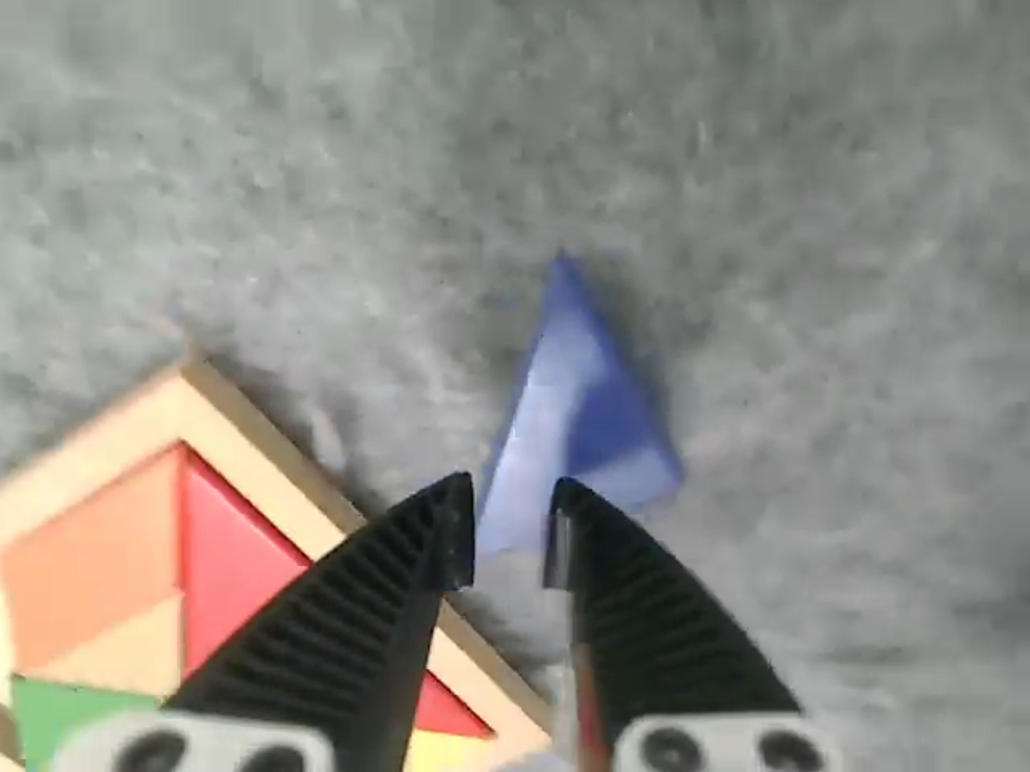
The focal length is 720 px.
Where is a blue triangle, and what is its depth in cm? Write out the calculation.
Position in the image: (575, 420)
Edge pixels: (517, 404), (676, 454)
Size in pixels = √((676 − 517)² + (454 − 404)²) = 167 px
True size ≈ 3.2 cm
Distance = focal length × true size ÷ size in pixels = 720 × 3.2 ÷ 167 = 13.8 cm
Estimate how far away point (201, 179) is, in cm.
11.9
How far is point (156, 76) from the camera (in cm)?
11.2
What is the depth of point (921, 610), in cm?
15.7
